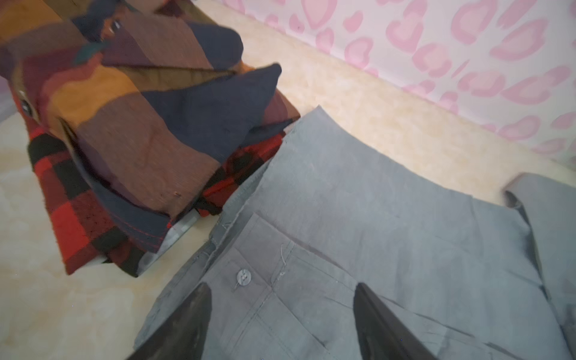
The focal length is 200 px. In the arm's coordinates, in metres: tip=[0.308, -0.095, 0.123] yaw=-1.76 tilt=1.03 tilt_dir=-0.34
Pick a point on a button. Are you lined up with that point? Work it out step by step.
Button: at (244, 276)
Where the gripper would land, going straight down: (250, 304)
Offset right in the image ~ -0.006 m
Offset up in the image ~ 0.021 m
Image right, in the arm's axes = (cos(yaw), sin(yaw)) = (cos(-1.76), sin(-1.76)) = (-0.188, -0.982)
Image up, in the arm's axes = (-sin(yaw), cos(yaw)) = (0.982, -0.188)
Move = offset right * image right + offset up * image up = -0.006 * (-0.188, -0.982) + 0.021 * (0.982, -0.188) = (0.022, 0.002) m
Goal = tip + move = (0.308, -0.095) + (0.022, 0.002) = (0.330, -0.093) m
Distance to move = sqrt(0.022**2 + 0.002**2) = 0.022 m
Lined up (within 0.02 m)? 0.022 >= 0.02, so no
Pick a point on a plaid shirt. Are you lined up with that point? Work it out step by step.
Plaid shirt: at (166, 119)
Where the gripper would land, going straight down: (250, 304)
Offset right in the image ~ -0.082 m
Offset up in the image ~ 0.115 m
Image right, in the arm's axes = (cos(yaw), sin(yaw)) = (cos(-1.76), sin(-1.76)) = (-0.188, -0.982)
Image up, in the arm's axes = (-sin(yaw), cos(yaw)) = (0.982, -0.188)
Move = offset right * image right + offset up * image up = -0.082 * (-0.188, -0.982) + 0.115 * (0.982, -0.188) = (0.128, 0.059) m
Goal = tip + move = (0.308, -0.095) + (0.128, 0.059) = (0.436, -0.036) m
Distance to move = sqrt(0.128**2 + 0.059**2) = 0.141 m
Lined up (within 0.02 m)? 0.141 >= 0.02, so no
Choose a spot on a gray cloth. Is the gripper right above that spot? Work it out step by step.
Gray cloth: at (436, 248)
Where the gripper would land, going straight down: (250, 304)
Offset right in the image ~ 0.237 m
Offset up in the image ~ 0.057 m
Image right, in the arm's axes = (cos(yaw), sin(yaw)) = (cos(-1.76), sin(-1.76)) = (-0.188, -0.982)
Image up, in the arm's axes = (-sin(yaw), cos(yaw)) = (0.982, -0.188)
Move = offset right * image right + offset up * image up = 0.237 * (-0.188, -0.982) + 0.057 * (0.982, -0.188) = (0.011, -0.243) m
Goal = tip + move = (0.308, -0.095) + (0.011, -0.243) = (0.319, -0.338) m
Distance to move = sqrt(0.011**2 + (-0.243)**2) = 0.243 m
Lined up (within 0.02 m)? 0.243 >= 0.02, so no
